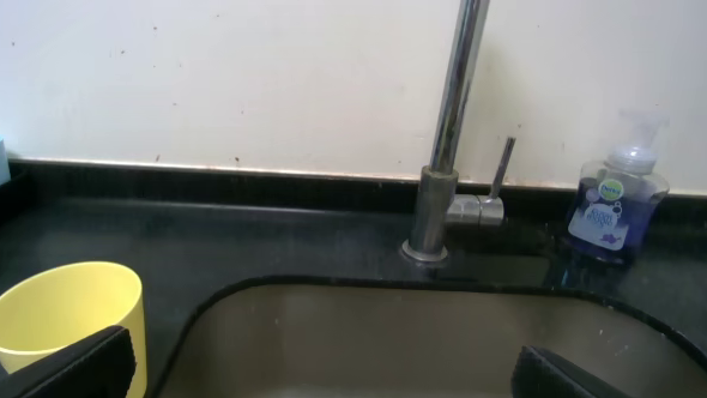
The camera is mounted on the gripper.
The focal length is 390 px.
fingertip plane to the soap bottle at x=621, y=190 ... 28.3 cm
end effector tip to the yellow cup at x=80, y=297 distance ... 21.1 cm
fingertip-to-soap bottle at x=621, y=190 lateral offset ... right by 27.1 cm
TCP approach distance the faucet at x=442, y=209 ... 24.9 cm
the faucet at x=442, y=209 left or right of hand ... right
